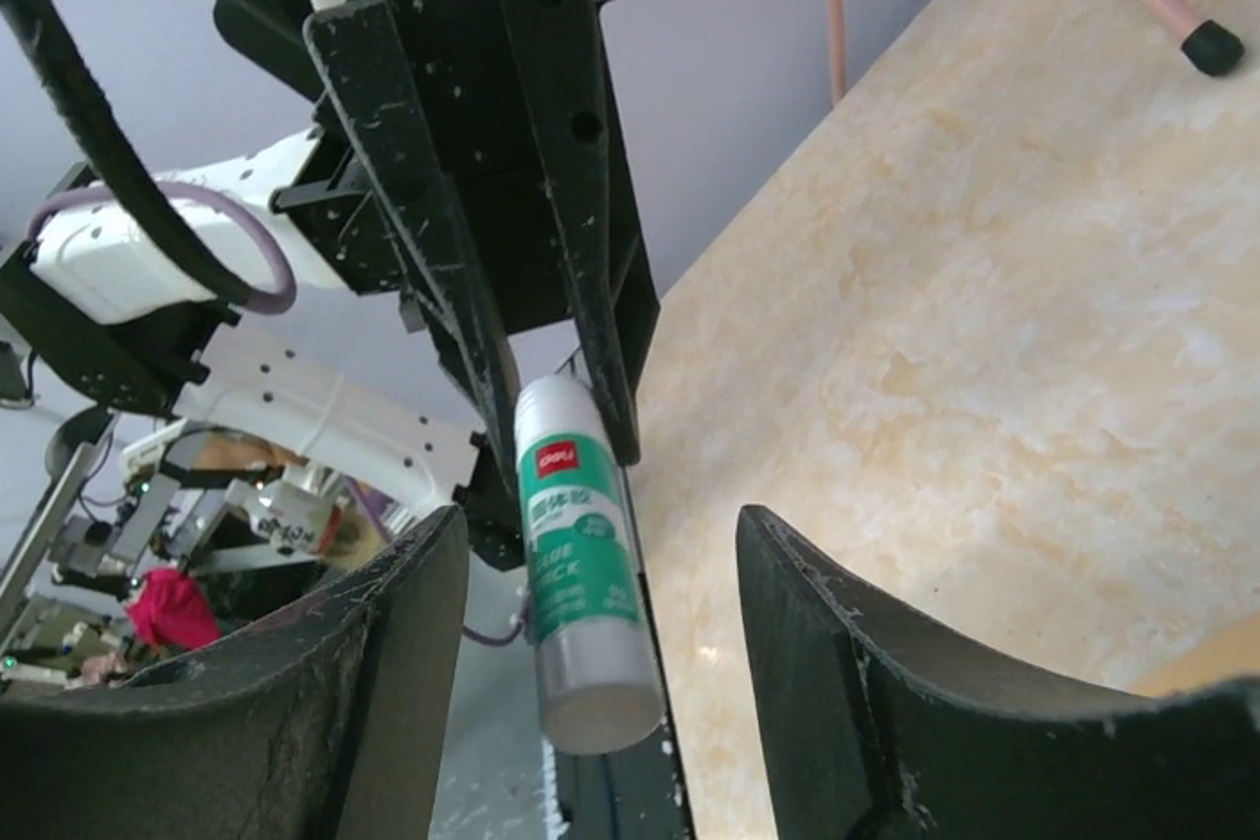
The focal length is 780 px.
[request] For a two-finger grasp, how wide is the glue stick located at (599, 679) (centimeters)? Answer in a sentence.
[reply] The glue stick located at (599, 679) is approximately 1.9 cm in width.
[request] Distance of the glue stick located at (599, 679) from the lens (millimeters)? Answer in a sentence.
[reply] The range from the camera to the glue stick located at (599, 679) is 114 mm.
